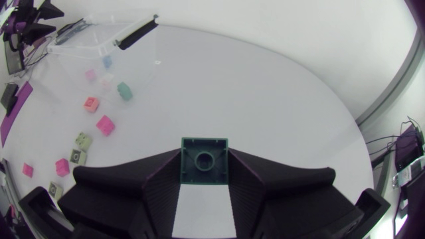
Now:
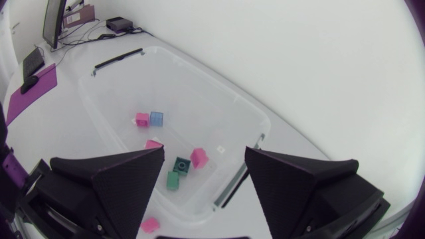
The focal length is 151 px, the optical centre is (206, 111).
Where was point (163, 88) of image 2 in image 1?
[102, 37]
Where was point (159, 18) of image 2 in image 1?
[97, 8]
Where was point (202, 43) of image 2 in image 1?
[133, 8]
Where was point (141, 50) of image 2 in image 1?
[82, 19]
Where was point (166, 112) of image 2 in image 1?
[110, 54]
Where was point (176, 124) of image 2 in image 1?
[119, 59]
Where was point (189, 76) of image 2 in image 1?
[113, 17]
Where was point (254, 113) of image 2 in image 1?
[151, 11]
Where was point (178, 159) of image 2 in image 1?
hidden
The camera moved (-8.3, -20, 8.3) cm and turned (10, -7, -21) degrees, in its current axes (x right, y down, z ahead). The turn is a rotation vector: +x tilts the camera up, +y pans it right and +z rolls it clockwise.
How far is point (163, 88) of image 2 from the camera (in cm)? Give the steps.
Match in image 1: (102, 37)
Lens distortion: too large to triangulate
Depth by eye ≈ 33.0 cm
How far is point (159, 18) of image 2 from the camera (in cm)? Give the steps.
Match in image 1: (97, 8)
Lens distortion: too large to triangulate
Depth by eye ≈ 65.2 cm
